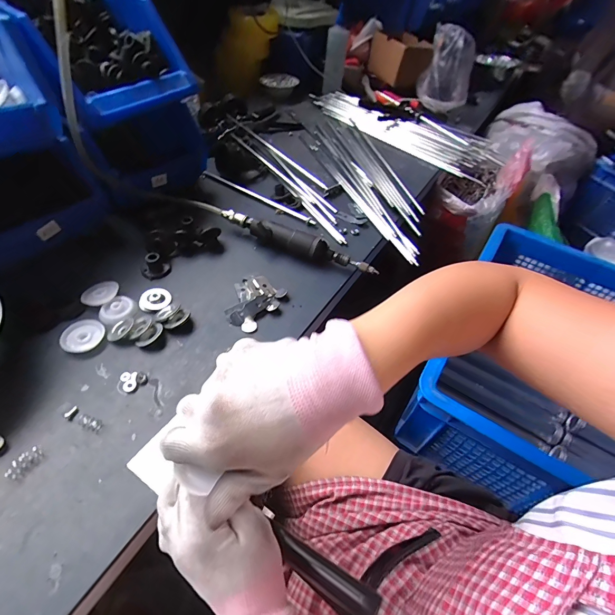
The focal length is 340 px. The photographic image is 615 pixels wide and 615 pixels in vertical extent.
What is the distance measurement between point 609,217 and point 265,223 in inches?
41.46

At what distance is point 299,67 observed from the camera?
105.4cm

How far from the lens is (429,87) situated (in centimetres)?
105.2

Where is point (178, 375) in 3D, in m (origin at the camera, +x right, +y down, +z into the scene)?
(-0.158, 0.083, 0.421)

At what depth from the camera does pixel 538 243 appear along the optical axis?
776mm

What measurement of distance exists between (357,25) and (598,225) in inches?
41.59

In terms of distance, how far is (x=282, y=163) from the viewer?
2.491 ft

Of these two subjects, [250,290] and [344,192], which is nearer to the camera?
[250,290]

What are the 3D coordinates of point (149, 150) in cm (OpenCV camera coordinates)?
(-31.5, -31.4, 68.5)

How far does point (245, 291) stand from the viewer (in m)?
0.51

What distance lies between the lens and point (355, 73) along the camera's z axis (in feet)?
3.70

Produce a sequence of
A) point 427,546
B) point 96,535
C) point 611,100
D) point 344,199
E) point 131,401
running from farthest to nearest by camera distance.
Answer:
point 611,100 → point 344,199 → point 131,401 → point 427,546 → point 96,535

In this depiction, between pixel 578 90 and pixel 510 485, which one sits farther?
pixel 578 90

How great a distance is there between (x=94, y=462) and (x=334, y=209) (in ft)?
1.81

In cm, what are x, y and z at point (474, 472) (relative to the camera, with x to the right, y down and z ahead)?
(27.8, 27.4, 57.2)

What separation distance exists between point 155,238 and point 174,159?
25.4 cm

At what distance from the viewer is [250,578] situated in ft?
0.79

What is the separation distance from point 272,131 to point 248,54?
323 mm

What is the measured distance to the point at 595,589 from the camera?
0.18 m

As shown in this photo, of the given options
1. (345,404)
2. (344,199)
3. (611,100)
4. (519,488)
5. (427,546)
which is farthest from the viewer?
(611,100)

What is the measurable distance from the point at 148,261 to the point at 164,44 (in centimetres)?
35.5

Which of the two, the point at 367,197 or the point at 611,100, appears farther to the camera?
the point at 611,100

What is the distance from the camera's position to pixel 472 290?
28.8cm
